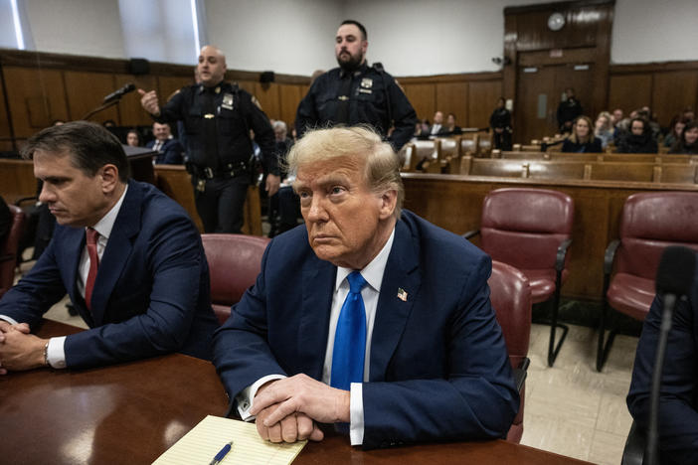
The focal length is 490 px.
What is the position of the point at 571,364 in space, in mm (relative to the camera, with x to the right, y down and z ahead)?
(1254, 743, 2793)

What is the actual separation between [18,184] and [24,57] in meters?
3.38

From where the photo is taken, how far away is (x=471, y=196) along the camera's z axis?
139 inches

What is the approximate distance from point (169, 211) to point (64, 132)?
0.37 meters

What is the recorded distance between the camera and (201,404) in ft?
3.51

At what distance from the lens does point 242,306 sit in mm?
1351

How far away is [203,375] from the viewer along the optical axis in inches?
47.3

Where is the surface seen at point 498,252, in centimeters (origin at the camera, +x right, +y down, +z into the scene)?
(93, 13, 309)

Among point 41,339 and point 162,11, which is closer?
point 41,339

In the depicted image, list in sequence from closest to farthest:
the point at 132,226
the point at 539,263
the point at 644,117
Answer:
1. the point at 132,226
2. the point at 539,263
3. the point at 644,117

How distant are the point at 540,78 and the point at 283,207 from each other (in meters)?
9.65

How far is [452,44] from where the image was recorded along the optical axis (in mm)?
12781

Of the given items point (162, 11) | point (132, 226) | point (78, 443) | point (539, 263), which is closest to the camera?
point (78, 443)

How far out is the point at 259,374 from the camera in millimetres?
1115

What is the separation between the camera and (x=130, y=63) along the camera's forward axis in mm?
9266

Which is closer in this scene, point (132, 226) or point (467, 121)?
point (132, 226)

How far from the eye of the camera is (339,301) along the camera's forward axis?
1227 millimetres

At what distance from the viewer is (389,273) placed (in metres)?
1.16

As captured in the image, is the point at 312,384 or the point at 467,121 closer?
the point at 312,384

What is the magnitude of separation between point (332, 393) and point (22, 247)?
14.6ft

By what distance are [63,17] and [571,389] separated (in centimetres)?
919

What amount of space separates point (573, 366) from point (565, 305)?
2.39ft

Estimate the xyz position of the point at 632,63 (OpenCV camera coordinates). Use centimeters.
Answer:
(644, -384, 1123)
